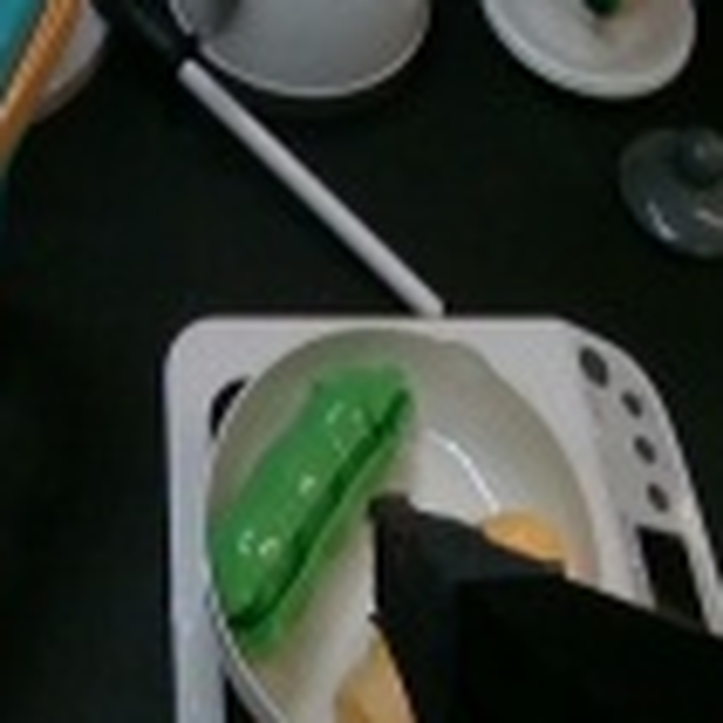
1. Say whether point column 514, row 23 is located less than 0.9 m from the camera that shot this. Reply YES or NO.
YES.
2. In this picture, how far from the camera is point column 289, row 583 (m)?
0.308 m.
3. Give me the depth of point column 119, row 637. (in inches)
13.2 in.
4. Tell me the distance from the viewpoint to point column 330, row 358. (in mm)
342 mm.
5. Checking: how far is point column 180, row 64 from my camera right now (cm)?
44.2 cm.
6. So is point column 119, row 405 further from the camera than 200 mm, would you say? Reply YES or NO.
YES.
